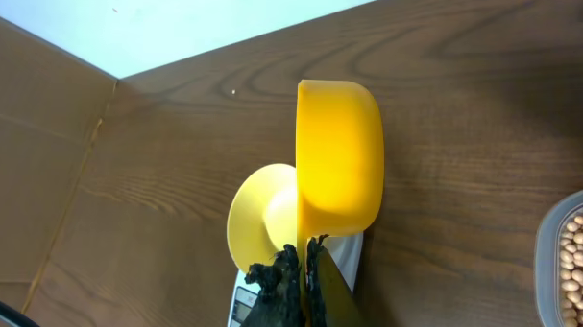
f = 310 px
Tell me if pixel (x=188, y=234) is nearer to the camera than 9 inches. nope
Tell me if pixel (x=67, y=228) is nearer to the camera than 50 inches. yep
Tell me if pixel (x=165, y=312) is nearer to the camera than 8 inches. nope
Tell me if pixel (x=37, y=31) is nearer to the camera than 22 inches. nope
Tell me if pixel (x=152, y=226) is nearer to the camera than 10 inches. nope
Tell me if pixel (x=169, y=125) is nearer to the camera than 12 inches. nope
